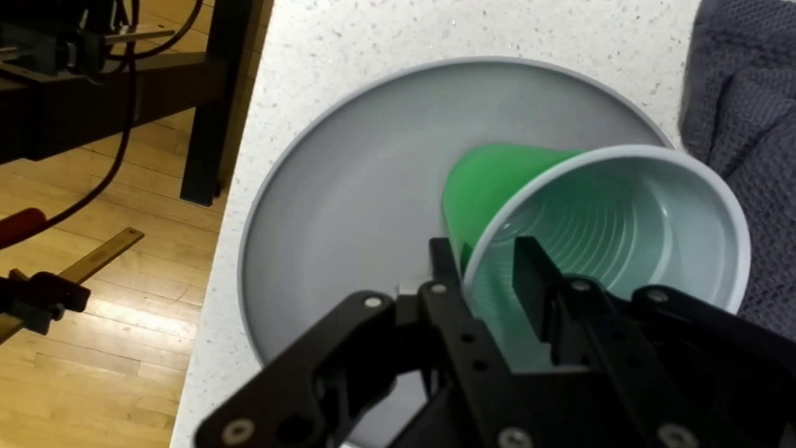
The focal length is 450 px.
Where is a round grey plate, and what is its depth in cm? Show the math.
Position in the image: (346, 215)
Opposite edges: (240, 269), (586, 78)
Span in pixels = sqrt((586 - 240)^2 + (269 - 78)^2) = 395 px
Actual span: about 20.5 cm
Distance = focal length * actual span / span in pixels = 450 * 20.5 / 395 = 23.4 cm
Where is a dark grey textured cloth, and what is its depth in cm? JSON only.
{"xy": [739, 88], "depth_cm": 22.5}
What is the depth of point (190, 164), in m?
1.03
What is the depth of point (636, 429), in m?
0.07
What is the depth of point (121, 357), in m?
1.31
